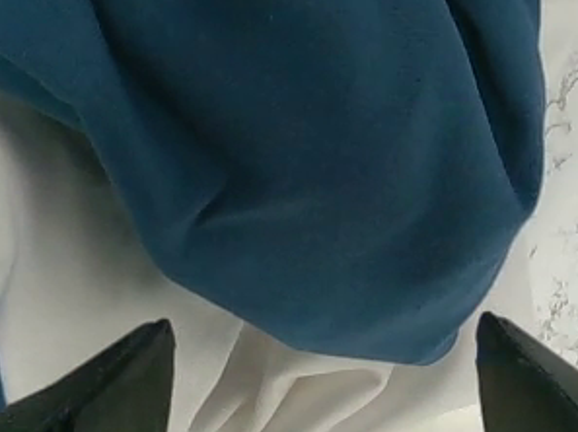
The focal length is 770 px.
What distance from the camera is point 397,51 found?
0.132 meters

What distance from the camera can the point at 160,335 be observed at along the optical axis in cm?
13.9

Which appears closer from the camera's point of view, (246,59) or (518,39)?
(246,59)

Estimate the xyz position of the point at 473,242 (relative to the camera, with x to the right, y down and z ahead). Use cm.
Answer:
(3.7, 0.5, 15.3)

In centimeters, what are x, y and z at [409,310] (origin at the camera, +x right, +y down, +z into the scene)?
(2.6, 2.0, 16.3)

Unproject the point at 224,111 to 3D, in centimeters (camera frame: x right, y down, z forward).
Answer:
(-1.1, -1.7, 12.9)

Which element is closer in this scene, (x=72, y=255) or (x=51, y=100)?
(x=51, y=100)

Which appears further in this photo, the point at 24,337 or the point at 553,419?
the point at 24,337

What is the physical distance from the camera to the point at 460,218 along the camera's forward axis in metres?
0.149

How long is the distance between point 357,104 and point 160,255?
0.146 feet

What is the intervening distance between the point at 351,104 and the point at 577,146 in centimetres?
17.0

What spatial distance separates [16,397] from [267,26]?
9.4cm

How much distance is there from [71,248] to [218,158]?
0.148 ft

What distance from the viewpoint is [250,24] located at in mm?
124

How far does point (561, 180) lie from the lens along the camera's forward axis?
274 mm

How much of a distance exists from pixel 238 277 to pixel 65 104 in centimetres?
4.5

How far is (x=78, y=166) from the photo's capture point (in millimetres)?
164

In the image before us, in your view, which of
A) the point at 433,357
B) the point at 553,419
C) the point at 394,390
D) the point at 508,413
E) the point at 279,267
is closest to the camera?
the point at 553,419

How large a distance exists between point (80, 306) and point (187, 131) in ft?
0.169

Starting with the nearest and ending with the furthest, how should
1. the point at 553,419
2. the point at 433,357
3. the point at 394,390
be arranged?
the point at 553,419 < the point at 433,357 < the point at 394,390

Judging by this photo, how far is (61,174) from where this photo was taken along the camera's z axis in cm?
16.2

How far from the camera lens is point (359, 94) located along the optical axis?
0.132 m

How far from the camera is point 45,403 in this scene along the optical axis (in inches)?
3.97
